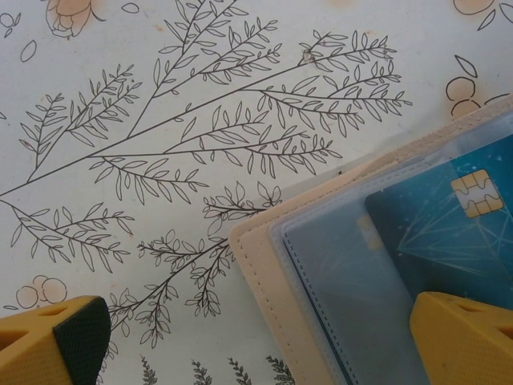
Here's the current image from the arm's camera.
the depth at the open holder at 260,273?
0.105m
